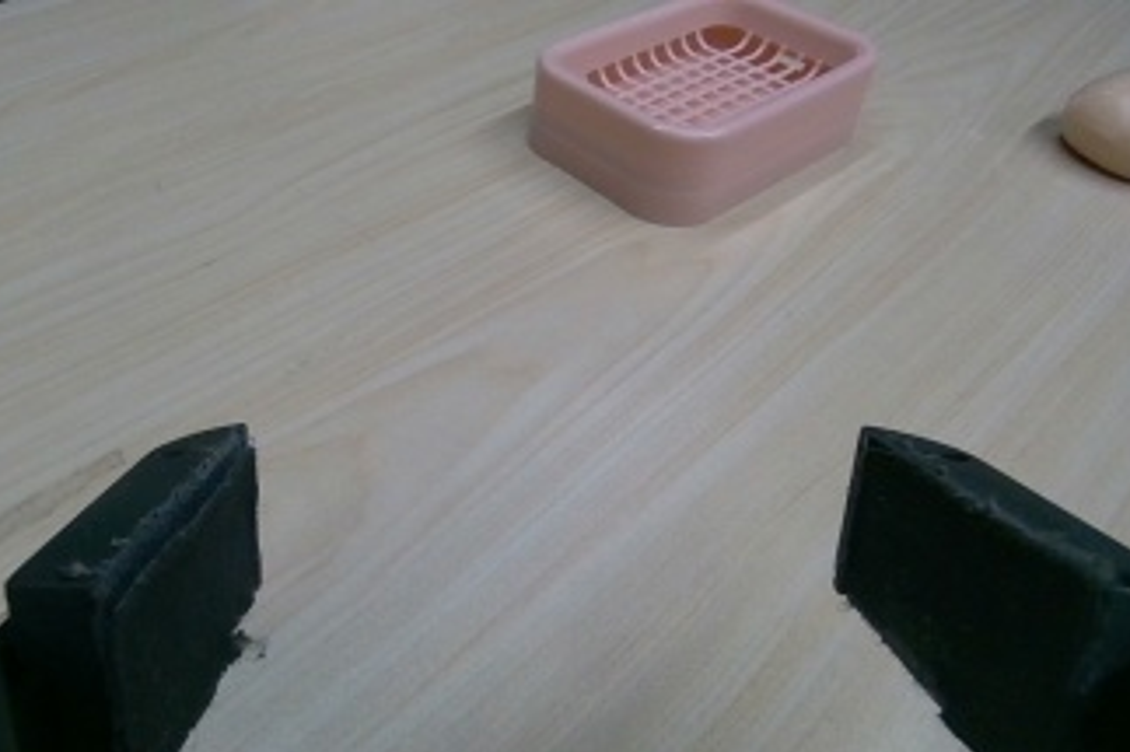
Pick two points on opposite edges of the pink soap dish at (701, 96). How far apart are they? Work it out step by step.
Actual span ≈ 12.5 cm
Opposite edges: (533, 111), (855, 111)
Span in the image = 855 - 533 = 322 px
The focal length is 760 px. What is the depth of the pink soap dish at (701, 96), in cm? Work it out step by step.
Distance from the camera = focal length * actual span / span in the image = 760 * 12.5 / 322 = 29.5 cm
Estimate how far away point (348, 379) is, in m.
0.220
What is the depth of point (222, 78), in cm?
33.2
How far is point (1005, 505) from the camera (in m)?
0.075
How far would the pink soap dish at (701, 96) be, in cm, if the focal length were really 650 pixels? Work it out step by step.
Distance from the camera = focal length * actual span / span in the image = 650 * 12.5 / 322 = 25.2 cm
